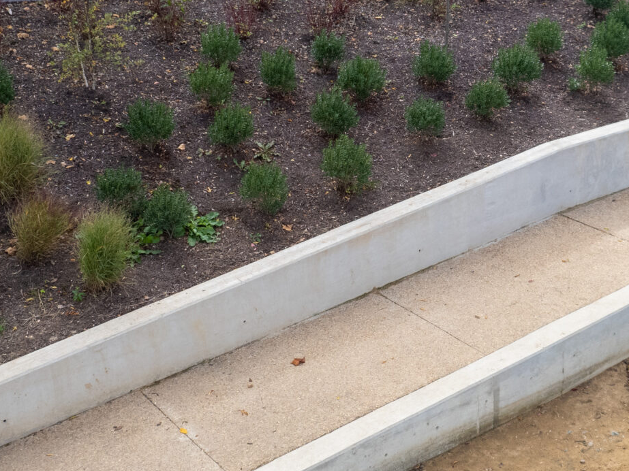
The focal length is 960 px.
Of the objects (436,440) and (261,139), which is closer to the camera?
(436,440)

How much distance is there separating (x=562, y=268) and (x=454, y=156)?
5.08 ft

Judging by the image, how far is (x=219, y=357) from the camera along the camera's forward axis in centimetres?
715

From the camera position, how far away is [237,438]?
6.31m

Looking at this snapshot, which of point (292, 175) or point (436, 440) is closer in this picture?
point (436, 440)

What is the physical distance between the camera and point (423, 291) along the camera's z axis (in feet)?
25.8

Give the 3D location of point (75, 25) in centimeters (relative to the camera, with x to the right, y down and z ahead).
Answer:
(-239, -212, 974)

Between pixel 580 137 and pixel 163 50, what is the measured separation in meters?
4.54

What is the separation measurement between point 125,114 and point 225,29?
5.44 ft

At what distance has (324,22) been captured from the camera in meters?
11.1

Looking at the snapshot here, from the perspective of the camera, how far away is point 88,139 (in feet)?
29.0

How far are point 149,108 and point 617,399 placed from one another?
4.72 m

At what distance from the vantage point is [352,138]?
9042 millimetres

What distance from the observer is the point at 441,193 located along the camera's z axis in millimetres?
8137

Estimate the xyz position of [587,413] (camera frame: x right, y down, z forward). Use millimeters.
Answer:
(2036, 1325, 7023)

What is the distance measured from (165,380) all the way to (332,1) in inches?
256

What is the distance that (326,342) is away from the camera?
7.26 metres

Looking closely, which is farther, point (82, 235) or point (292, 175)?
point (292, 175)

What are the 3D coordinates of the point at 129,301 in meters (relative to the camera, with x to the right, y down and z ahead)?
(-1.33, 0.48, 6.99)

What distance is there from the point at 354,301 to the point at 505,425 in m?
1.61

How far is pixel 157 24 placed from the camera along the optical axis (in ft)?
35.6
